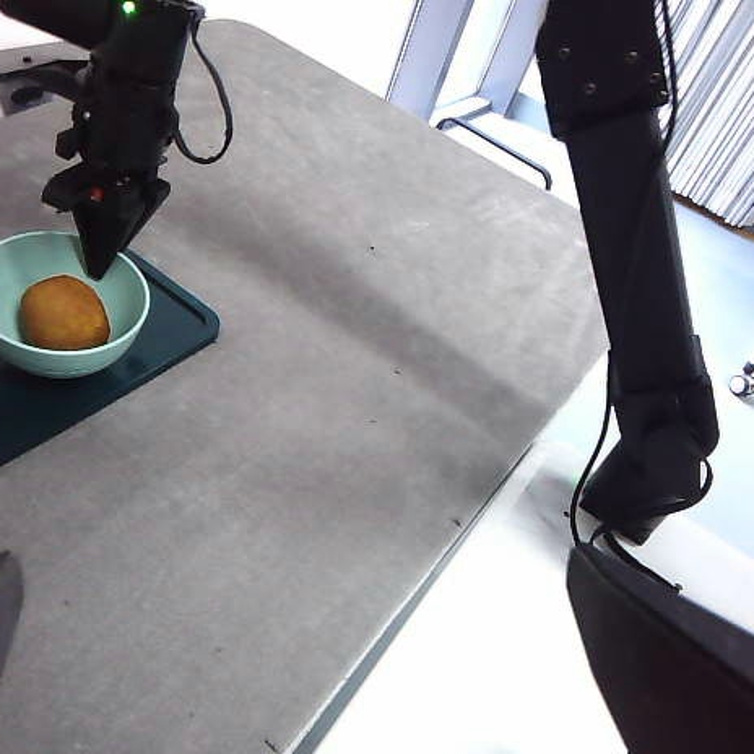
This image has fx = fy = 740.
Input: left shift needed to align gripper with the orange fruit near (64, 314)? Reply YES or NO.
Output: YES
Input: What is the forward (approach-axis) distance from the jaw tips to the orange fruit near (64, 314)?
Output: about 40.5 cm
